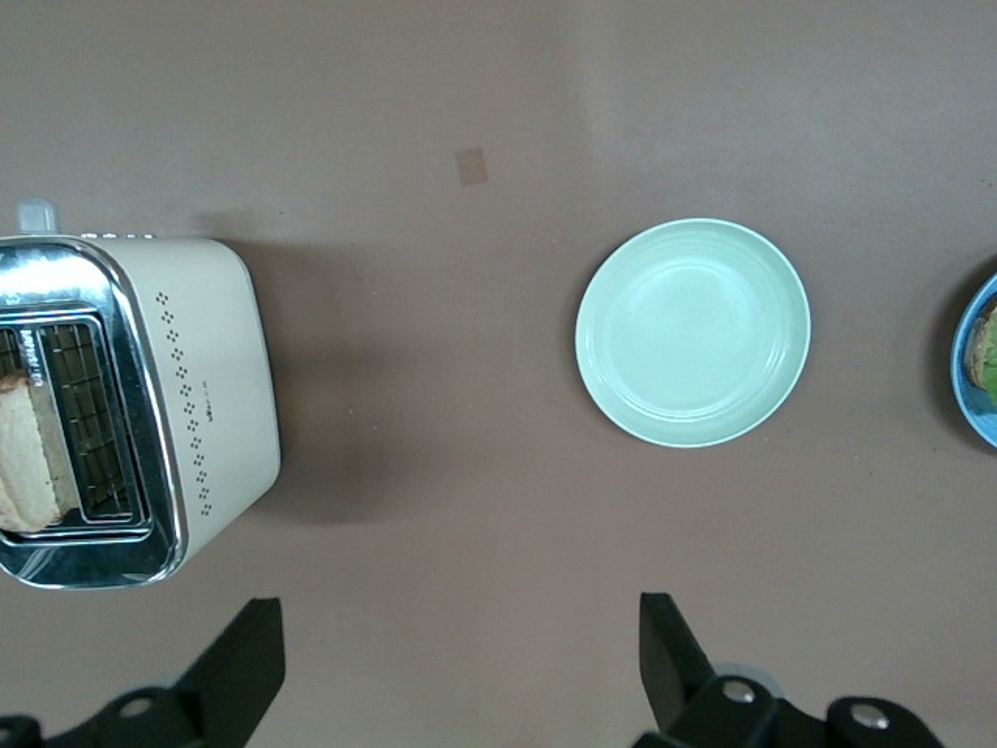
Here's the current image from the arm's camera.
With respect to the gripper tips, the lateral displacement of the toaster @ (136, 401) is 23.3cm to the left.
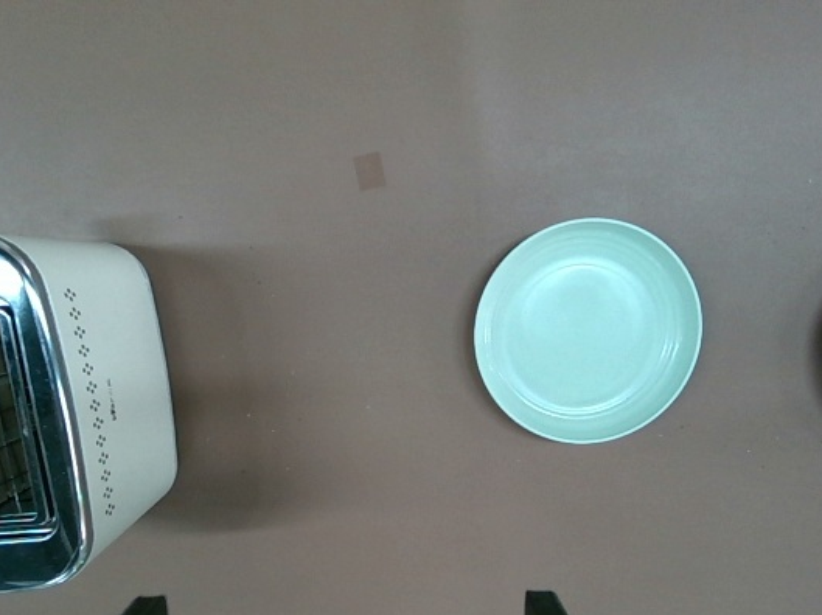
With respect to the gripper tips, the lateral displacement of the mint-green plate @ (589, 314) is 19.0cm to the right.
